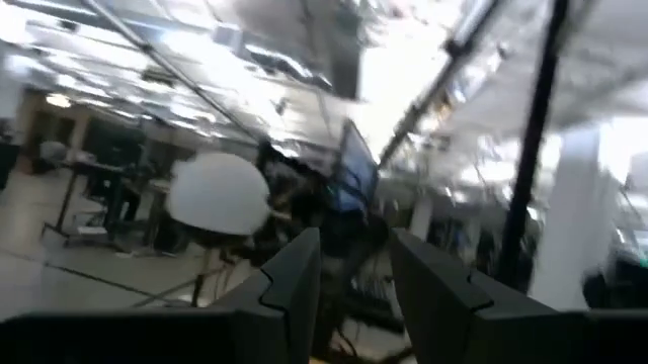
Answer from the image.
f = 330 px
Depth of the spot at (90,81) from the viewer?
About 4.041 meters.
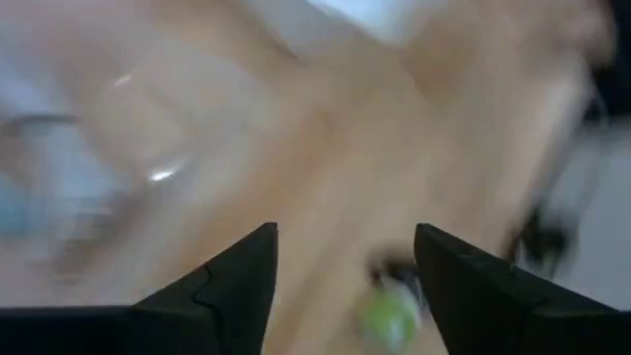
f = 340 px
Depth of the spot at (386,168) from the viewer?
About 0.292 meters.
